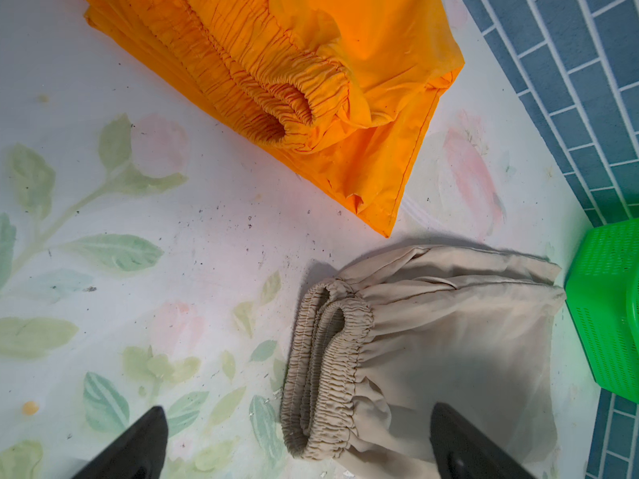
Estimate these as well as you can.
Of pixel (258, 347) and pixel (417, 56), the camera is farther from pixel (417, 56).
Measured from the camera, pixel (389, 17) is 11.2 inches away.
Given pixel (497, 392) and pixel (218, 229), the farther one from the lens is pixel (497, 392).
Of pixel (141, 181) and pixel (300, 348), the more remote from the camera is pixel (300, 348).
